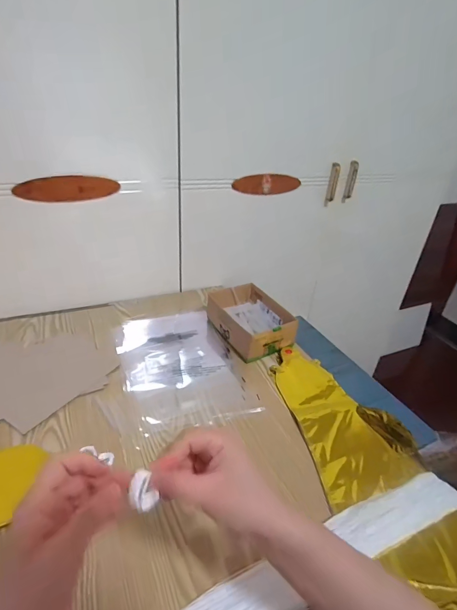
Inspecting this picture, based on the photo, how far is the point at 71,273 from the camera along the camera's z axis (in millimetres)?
789

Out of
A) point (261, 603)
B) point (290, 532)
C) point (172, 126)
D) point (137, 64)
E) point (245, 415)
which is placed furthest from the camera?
point (172, 126)

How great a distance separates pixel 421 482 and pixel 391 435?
87 mm

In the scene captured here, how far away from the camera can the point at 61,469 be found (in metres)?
0.241

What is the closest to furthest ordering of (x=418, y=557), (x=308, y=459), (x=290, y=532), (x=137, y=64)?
(x=290, y=532) < (x=418, y=557) < (x=308, y=459) < (x=137, y=64)

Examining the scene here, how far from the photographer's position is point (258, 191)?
2.800 feet

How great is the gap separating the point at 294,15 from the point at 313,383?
1.983 ft

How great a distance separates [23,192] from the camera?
0.637 meters

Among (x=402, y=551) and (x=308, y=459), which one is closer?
(x=402, y=551)

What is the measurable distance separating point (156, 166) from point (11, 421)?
57.1 cm

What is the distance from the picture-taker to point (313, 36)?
19.94 inches

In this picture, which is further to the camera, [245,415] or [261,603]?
[245,415]

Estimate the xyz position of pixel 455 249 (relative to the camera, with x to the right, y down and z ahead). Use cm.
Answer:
(89.6, -21.7, 131.6)

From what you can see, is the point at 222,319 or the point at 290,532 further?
the point at 222,319

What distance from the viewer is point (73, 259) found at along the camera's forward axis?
78.3 centimetres

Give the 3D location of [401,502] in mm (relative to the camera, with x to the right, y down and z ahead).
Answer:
(231, 263, 445)

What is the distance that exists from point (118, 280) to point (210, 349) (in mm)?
321

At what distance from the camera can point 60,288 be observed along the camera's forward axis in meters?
0.783

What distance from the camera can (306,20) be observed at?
0.495 metres

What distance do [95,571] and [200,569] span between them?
0.116 metres

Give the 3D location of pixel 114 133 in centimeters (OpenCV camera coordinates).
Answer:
(-24.0, -35.8, 69.8)

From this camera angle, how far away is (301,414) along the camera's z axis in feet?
1.871

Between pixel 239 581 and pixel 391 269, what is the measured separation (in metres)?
1.404
